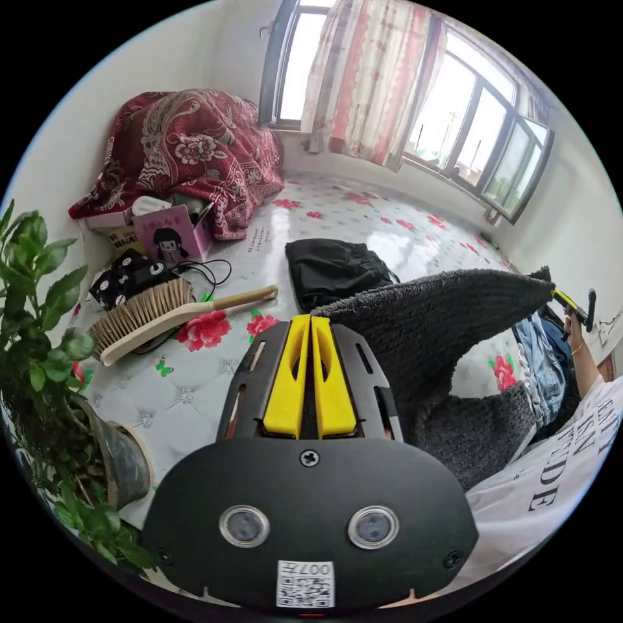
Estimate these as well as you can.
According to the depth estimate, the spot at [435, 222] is 130 centimetres from the camera.
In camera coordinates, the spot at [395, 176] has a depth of 130 centimetres.
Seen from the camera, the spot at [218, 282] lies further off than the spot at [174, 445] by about 26 centimetres.
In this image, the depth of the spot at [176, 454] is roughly 25 centimetres.
